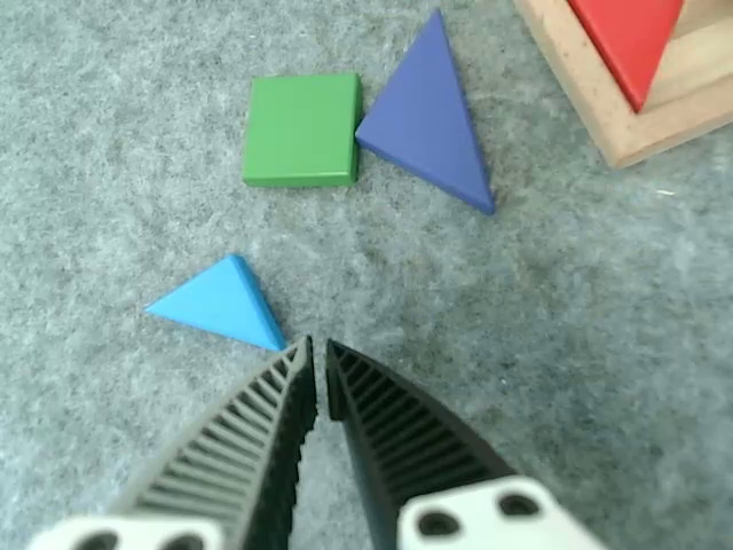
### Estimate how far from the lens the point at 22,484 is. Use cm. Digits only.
15.8

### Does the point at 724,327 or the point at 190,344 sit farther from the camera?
point at 190,344

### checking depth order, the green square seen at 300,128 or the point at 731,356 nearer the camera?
point at 731,356

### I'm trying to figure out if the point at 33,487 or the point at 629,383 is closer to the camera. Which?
point at 629,383

